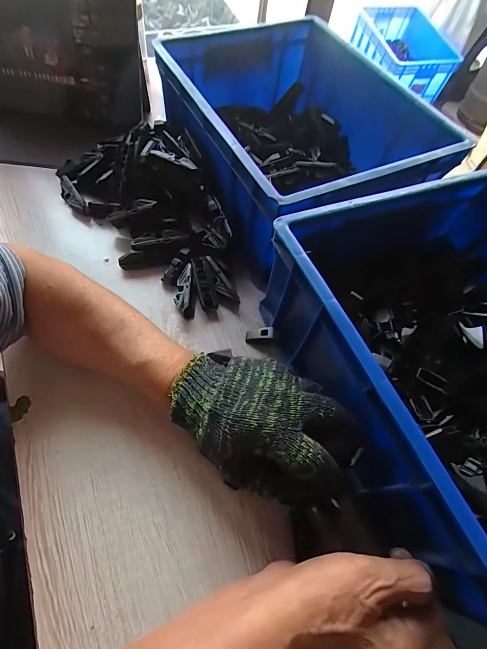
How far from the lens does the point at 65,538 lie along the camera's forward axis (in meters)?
0.245

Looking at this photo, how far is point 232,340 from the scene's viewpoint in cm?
37.7

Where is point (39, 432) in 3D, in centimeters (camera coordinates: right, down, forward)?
(-20.5, 10.9, 29.0)

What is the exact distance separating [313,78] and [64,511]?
68.8cm

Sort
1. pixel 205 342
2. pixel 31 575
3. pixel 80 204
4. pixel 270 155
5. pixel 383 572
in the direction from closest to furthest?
pixel 383 572 → pixel 31 575 → pixel 205 342 → pixel 80 204 → pixel 270 155

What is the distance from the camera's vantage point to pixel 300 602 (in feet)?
0.605

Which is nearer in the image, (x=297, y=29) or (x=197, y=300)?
(x=197, y=300)

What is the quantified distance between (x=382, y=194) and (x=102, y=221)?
350 mm

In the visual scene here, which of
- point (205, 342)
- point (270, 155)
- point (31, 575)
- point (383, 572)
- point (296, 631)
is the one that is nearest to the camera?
point (296, 631)

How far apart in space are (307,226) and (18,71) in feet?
1.692

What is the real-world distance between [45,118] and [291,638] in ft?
2.446

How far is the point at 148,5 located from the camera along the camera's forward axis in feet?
4.391

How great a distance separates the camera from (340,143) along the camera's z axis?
53.9cm

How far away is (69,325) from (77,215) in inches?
9.30

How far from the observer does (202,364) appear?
293mm

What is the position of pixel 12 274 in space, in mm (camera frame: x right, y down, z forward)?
(-201, -42, 265)

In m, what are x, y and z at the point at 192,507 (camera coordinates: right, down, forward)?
(-0.049, 0.173, 0.275)

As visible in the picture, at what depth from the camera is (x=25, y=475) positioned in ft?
0.878

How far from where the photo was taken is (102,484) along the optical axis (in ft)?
0.902

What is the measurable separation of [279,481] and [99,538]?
0.552ft

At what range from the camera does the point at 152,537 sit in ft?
0.843

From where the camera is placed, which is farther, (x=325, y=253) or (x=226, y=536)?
(x=325, y=253)

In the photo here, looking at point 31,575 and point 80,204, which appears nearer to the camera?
point 31,575
